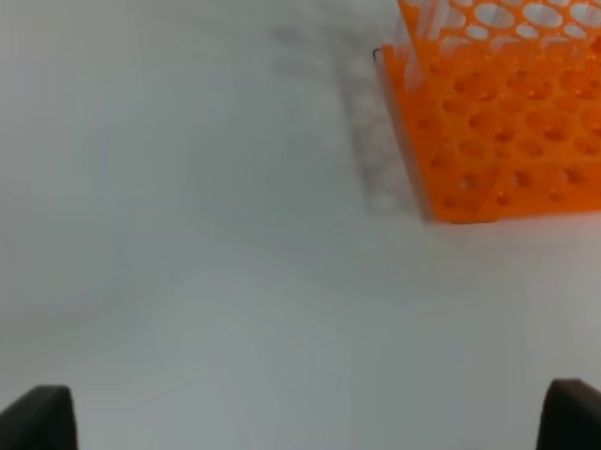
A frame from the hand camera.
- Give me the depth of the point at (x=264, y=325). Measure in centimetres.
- Roughly 37.4 centimetres.
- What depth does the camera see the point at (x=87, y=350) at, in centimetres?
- Roughly 35.2 centimetres.
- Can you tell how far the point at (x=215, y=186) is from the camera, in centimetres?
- I'd say 43.0 centimetres.
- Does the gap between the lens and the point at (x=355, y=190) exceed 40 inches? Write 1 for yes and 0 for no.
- 0
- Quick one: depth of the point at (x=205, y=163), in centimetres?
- I'd say 44.1 centimetres.
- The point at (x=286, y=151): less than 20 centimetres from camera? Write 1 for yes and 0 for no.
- 0
